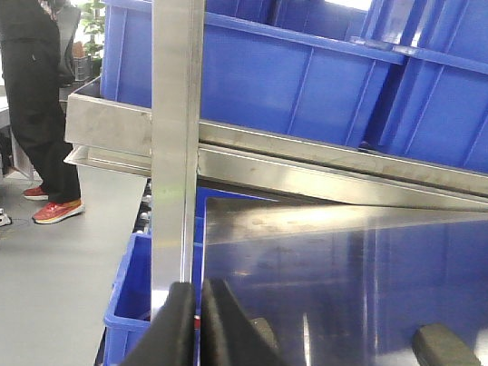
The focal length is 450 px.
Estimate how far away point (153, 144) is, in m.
0.61
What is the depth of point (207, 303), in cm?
10.7
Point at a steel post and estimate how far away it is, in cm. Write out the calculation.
Position in the image: (178, 135)
Edge pixels: (151, 156), (197, 157)
Span in the image = sqrt((197 - 151)^2 + (157 - 156)^2) = 46 px
Physical span: about 6.2 cm
Depth = focal length * physical span / span in the image = 450 * 6.2 / 46 = 60.7 cm
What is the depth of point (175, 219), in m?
0.65
